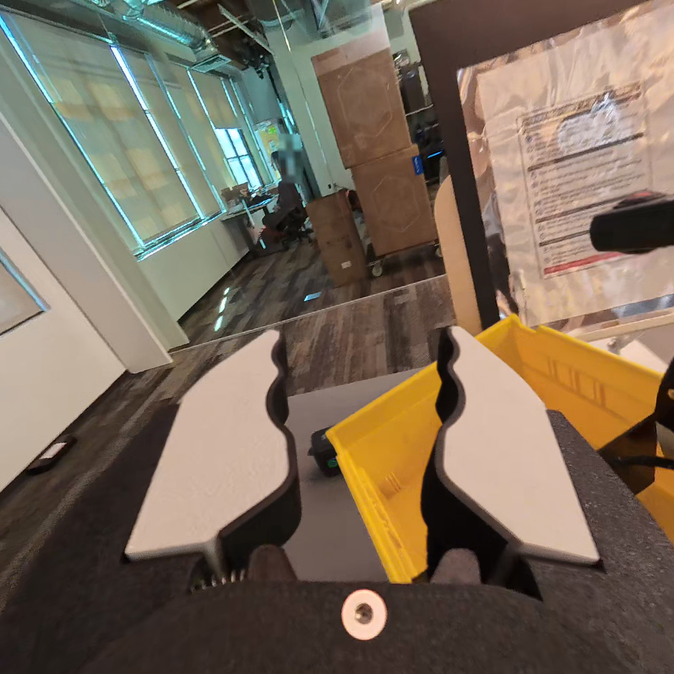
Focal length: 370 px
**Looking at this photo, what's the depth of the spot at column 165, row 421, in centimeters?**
8.8 cm.

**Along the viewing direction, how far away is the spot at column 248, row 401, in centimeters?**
9.3 cm.

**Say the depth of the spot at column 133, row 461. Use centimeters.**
7.8 cm.

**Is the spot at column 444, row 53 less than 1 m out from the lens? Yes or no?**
Yes.

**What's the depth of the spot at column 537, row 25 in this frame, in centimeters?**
41.4 cm.

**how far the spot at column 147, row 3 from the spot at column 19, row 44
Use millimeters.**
1125 mm.

